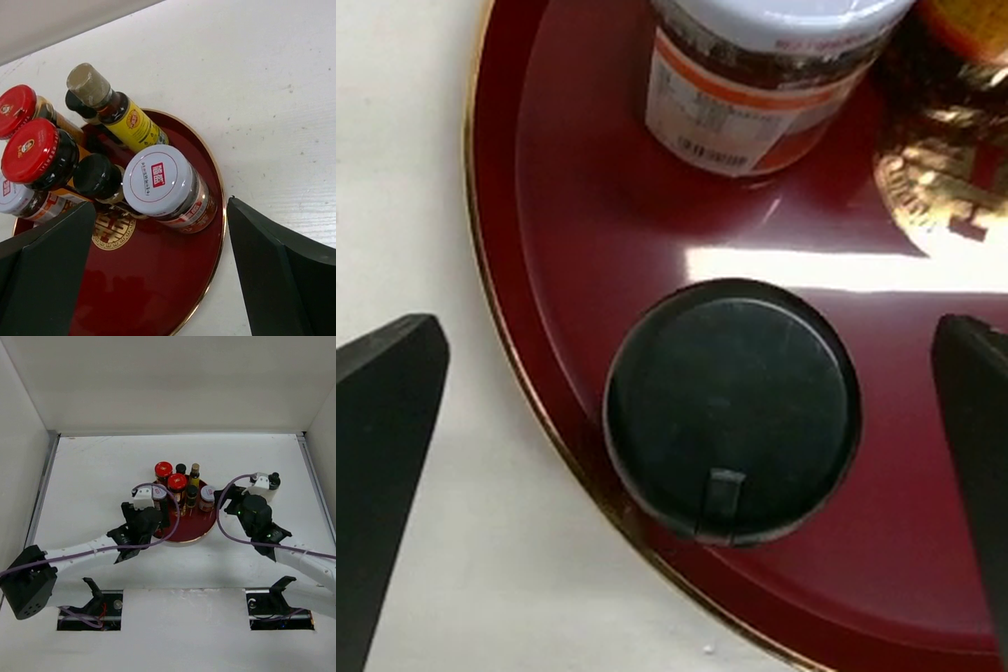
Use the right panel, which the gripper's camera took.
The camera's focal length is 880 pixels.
width of the small black-capped bottle @ column 731, row 413? (in centimeters) Round it. -> About 4 cm across.
